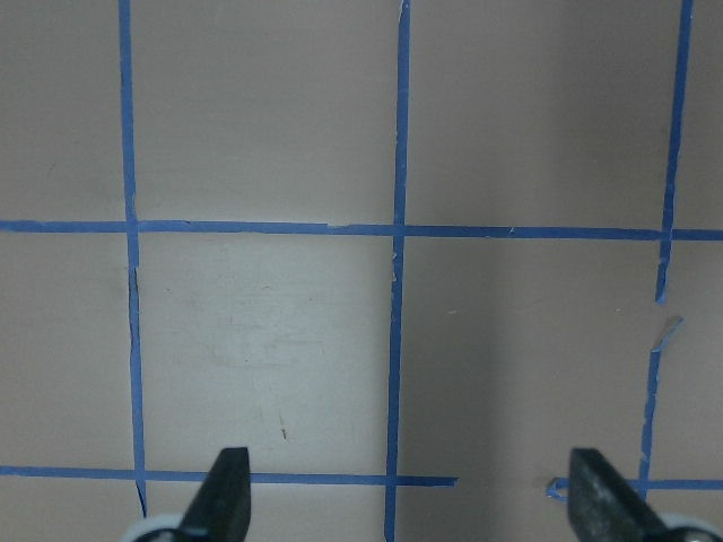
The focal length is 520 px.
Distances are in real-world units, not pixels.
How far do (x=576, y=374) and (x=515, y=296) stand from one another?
0.10 metres

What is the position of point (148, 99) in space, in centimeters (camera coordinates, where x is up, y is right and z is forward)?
(15.0, -19.3, 46.1)

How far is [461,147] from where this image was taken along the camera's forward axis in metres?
0.47

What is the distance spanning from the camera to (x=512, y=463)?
502mm

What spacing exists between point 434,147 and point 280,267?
176mm

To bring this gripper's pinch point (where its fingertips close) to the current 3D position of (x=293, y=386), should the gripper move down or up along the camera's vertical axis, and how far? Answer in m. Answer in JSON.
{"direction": "down", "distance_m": 0.052}

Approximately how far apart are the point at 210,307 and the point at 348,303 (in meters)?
0.13

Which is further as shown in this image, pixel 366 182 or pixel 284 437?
pixel 284 437

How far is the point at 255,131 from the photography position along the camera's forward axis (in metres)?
0.46

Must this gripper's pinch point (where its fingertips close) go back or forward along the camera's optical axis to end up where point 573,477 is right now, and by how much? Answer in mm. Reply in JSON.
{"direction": "back", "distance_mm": 18}

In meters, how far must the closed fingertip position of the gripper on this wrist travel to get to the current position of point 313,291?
0.33

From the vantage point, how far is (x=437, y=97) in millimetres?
460

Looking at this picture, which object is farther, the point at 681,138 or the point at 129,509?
the point at 129,509

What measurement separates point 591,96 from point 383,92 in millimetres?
183

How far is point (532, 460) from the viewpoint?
50.2 centimetres

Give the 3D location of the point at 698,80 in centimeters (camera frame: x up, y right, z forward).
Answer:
(16.7, 29.2, 45.7)

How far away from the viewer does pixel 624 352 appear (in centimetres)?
48.8

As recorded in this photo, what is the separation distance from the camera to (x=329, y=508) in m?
0.51

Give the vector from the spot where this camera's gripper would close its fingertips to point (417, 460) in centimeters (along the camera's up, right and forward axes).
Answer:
(-12.4, 3.7, 34.2)

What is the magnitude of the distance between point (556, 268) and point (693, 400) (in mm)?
185

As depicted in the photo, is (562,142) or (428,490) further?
(428,490)

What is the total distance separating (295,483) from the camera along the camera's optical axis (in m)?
0.51

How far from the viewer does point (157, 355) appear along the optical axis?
490 mm

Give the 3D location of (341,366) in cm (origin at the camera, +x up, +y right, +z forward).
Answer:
(-9.1, -2.3, 49.1)

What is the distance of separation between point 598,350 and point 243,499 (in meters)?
0.43
